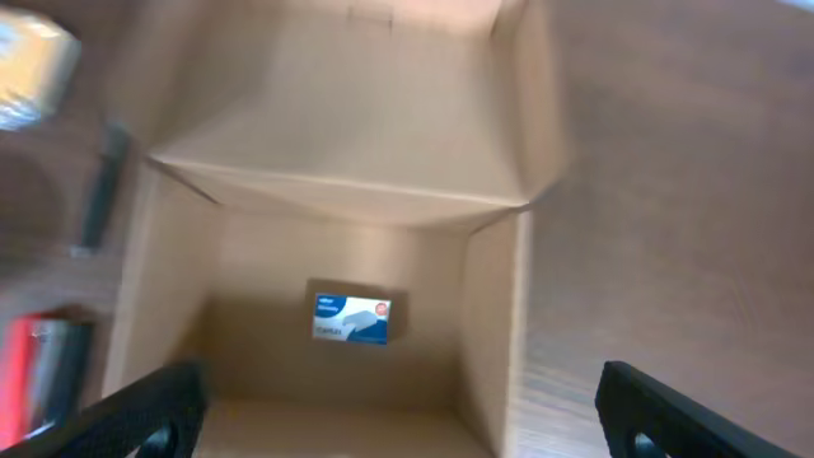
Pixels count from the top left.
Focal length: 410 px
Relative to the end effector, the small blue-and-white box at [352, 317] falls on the left.
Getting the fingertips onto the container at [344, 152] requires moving 3.4cm left, 1.4cm up and 15.4cm forward.
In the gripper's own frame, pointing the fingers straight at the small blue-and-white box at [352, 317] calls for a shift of 3.7cm left and 10.8cm down.
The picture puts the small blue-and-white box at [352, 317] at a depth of 29.2cm.
